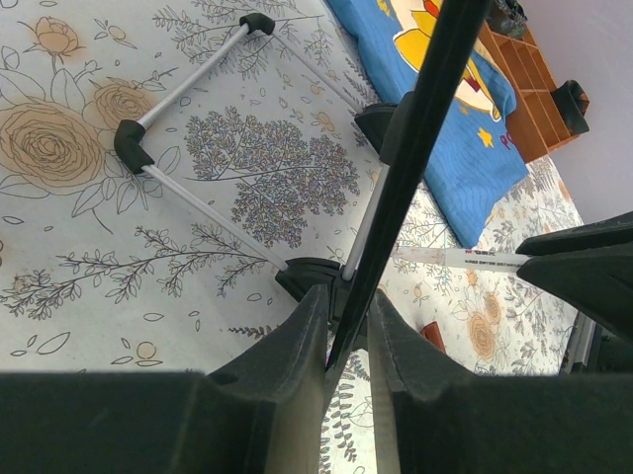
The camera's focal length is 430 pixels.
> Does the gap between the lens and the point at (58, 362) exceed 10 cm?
yes
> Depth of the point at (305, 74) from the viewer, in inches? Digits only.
12.5
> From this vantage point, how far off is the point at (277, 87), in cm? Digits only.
29.1
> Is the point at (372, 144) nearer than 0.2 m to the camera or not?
no
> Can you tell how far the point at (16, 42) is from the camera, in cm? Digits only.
19.1
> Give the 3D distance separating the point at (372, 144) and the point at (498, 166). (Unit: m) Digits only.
0.195
